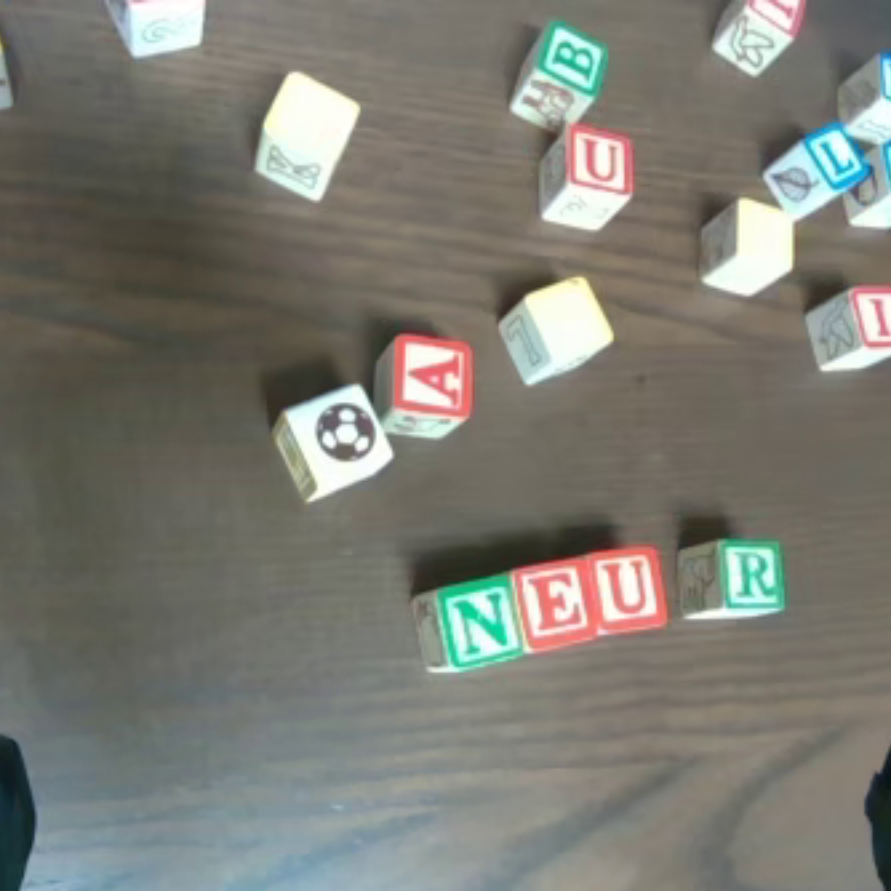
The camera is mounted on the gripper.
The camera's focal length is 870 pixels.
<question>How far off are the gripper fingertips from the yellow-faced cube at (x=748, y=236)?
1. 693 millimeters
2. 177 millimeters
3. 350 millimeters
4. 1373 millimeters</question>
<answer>3</answer>
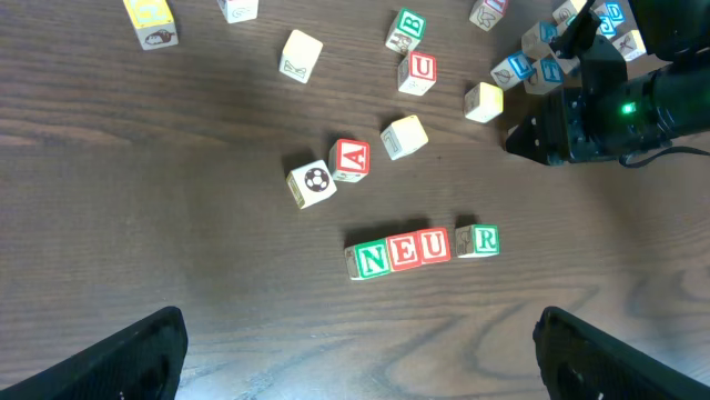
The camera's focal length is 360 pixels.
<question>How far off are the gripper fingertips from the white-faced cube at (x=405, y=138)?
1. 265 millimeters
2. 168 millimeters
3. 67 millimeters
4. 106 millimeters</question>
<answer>1</answer>
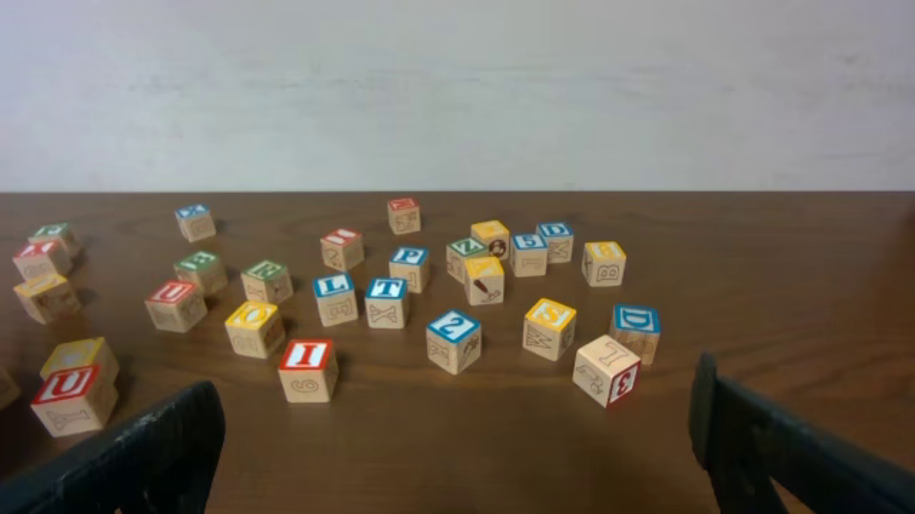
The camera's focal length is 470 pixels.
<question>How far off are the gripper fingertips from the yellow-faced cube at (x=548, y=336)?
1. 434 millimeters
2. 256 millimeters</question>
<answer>2</answer>
